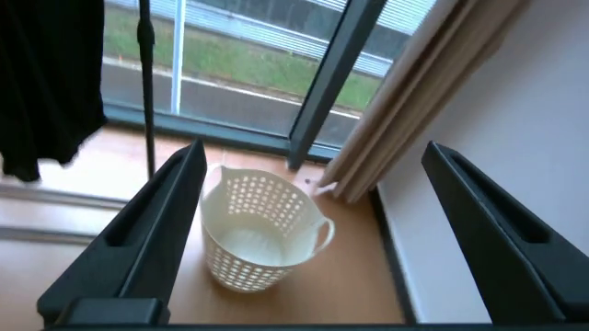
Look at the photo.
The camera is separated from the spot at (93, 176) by 114.6 centimeters.
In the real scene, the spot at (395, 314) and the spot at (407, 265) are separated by 20.0 centimeters, point to point.
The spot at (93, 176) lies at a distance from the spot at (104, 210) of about 16.2 centimeters.
